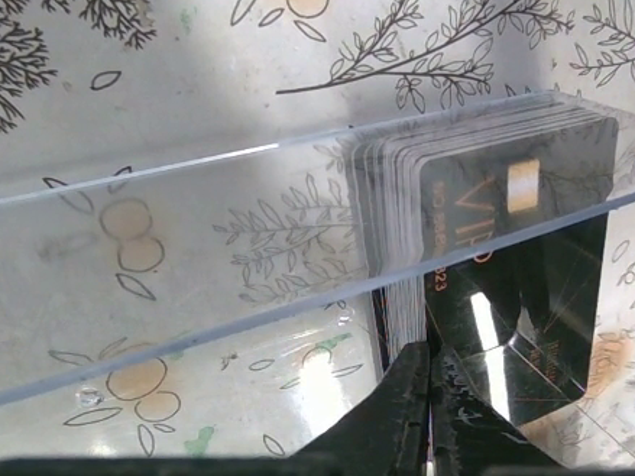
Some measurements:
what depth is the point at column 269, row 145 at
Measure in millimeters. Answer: 138
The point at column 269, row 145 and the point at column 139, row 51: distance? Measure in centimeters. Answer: 3
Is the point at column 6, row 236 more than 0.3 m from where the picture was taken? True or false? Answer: False.
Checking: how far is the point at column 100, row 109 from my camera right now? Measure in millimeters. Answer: 125
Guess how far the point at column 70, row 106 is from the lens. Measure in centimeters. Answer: 12
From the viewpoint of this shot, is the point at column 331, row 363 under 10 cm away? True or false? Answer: False.
